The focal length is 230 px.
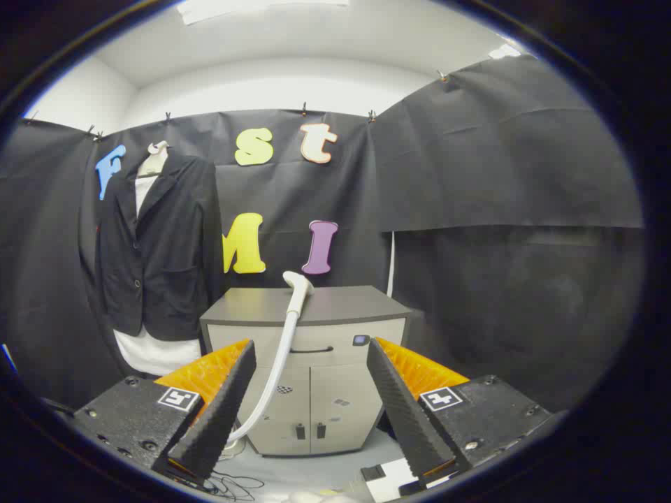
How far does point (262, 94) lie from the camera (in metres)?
0.98

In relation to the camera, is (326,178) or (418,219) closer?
(418,219)

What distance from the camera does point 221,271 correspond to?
0.65 meters

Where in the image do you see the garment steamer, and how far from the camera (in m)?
(290, 328), 0.471 m

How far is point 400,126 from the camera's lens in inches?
34.99

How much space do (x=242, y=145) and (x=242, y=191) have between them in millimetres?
305

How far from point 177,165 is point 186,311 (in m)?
0.51

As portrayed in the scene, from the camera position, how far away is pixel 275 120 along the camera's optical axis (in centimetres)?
103.2

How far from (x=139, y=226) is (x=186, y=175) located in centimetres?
23.0

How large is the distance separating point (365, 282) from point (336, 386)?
71.6cm

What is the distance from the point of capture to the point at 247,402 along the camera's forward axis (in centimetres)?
45.8

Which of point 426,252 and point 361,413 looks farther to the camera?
point 426,252

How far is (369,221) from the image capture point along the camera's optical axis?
3.850ft

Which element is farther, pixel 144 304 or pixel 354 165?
pixel 354 165

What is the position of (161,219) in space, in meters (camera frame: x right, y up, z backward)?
(-0.489, 0.109, -0.488)

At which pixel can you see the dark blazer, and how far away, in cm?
(158, 251), 47.7 cm

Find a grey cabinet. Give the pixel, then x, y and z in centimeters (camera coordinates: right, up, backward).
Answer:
(309, 363), at (-5.9, -32.7, -50.4)

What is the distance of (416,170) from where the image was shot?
855 millimetres

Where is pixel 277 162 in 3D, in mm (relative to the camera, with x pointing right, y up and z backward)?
(-287, 529, -1049)

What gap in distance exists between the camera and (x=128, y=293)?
0.42 meters
